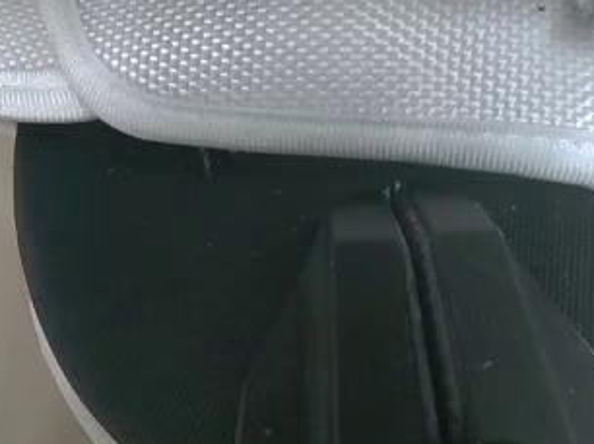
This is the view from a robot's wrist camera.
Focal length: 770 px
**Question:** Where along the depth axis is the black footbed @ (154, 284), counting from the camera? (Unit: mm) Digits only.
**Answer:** 105

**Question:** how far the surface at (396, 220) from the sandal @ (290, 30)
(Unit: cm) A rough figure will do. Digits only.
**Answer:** 3

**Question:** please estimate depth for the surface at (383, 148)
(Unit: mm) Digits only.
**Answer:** 94

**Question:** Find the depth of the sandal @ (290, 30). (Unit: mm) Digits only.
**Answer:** 99

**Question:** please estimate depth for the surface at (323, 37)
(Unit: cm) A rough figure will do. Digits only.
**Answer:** 10

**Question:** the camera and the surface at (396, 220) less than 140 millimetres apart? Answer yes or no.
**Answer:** yes

